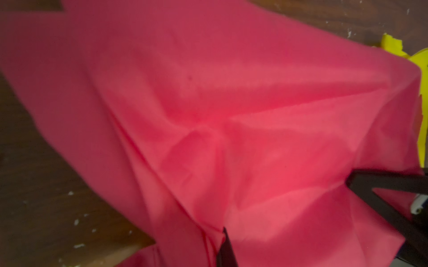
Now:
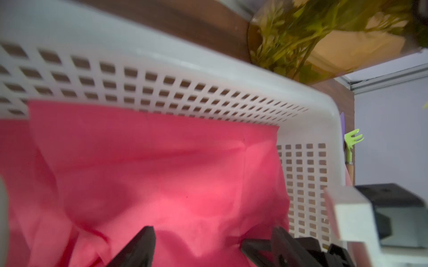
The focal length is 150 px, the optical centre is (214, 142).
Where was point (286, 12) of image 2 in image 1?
out of view
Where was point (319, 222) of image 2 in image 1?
out of view
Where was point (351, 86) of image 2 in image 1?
out of view
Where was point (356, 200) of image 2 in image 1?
out of view
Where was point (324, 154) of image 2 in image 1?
out of view
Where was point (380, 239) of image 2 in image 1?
out of view
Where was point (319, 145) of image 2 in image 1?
out of view
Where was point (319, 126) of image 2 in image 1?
out of view
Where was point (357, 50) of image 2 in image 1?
out of view
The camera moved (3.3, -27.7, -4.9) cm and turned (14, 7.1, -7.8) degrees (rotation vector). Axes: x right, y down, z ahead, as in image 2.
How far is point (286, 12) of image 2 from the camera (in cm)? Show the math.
Same point in image 1: out of view, so can't triangulate
Depth ≈ 20.9 cm
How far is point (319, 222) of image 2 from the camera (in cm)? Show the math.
Same point in image 1: out of view, so can't triangulate
Depth ≈ 20.3 cm
